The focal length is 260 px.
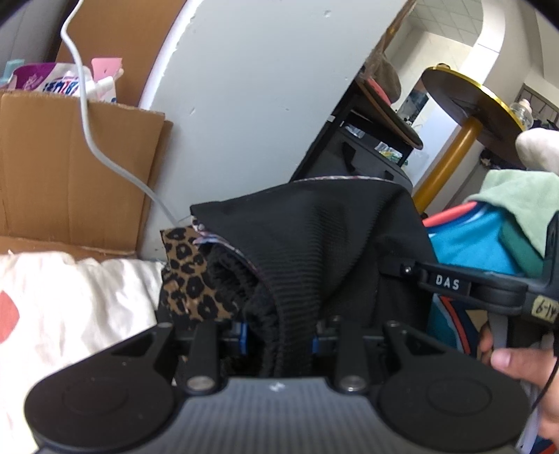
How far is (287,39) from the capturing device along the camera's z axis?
228mm

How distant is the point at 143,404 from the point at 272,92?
0.32 metres

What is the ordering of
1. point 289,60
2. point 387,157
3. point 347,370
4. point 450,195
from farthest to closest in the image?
point 450,195 → point 387,157 → point 289,60 → point 347,370

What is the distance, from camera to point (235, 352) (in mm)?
94

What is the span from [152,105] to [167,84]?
1.13 inches

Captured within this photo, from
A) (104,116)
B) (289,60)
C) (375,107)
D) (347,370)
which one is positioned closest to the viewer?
(347,370)

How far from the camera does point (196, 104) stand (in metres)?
0.25

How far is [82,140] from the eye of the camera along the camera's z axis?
0.20 metres

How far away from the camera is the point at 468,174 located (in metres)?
2.15

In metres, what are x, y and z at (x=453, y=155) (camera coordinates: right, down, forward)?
(0.684, -0.353, 0.784)

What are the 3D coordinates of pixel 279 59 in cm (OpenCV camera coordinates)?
(0.2, -22.2, 24.5)

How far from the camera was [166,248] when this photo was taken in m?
0.28

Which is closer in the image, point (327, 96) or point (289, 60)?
point (289, 60)

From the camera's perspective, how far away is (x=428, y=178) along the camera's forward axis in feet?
2.85

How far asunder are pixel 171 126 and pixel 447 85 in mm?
941

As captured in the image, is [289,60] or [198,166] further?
[198,166]

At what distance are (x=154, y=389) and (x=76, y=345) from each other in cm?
24.2

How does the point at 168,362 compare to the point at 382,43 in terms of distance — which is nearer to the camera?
the point at 168,362

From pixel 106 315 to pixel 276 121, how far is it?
321mm

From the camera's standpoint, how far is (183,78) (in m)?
0.22

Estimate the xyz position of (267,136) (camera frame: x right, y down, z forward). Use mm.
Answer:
(-14, -147, 320)

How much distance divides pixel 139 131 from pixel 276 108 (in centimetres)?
17.0

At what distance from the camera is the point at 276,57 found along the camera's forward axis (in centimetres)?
24.2
